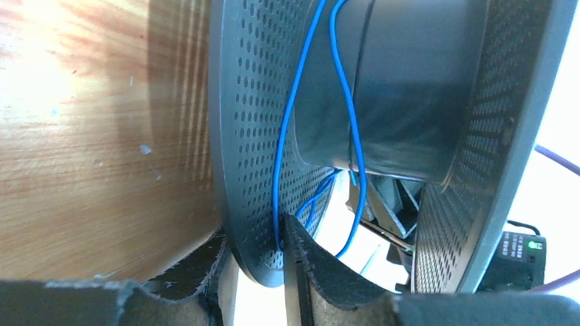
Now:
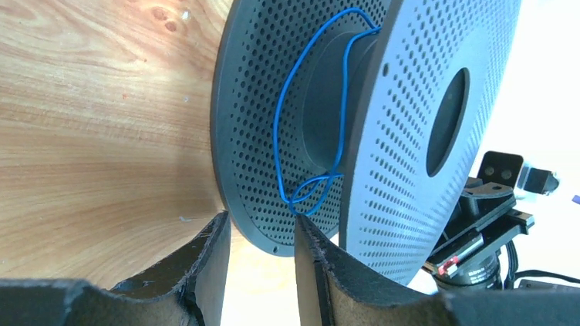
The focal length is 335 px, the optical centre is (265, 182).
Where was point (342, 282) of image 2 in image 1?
on the gripper
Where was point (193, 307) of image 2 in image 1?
on the gripper
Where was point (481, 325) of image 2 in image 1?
on the gripper
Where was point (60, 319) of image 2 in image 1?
on the gripper
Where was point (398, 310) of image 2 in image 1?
on the gripper
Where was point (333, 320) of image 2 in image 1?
on the gripper
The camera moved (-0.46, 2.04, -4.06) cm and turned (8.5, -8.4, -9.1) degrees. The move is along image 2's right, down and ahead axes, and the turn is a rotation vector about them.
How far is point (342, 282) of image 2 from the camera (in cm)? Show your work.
Match in image 1: it moves with the camera, so can't triangulate
Estimated depth ~ 7.8 cm
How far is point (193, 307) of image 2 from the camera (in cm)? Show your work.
Match in image 1: it moves with the camera, so can't triangulate
Estimated depth ~ 7.2 cm
